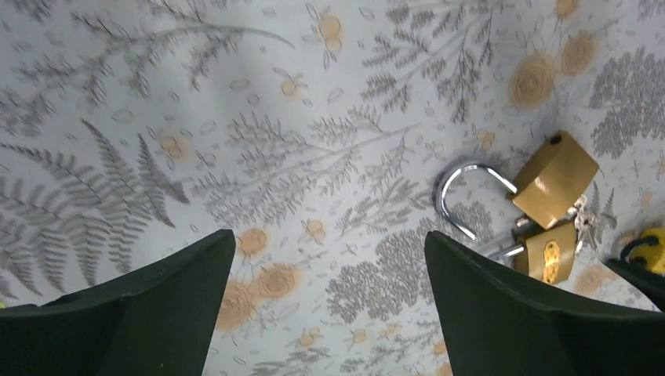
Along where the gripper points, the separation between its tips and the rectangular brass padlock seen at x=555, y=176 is 9 cm.
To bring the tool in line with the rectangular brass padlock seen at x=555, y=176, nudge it right.
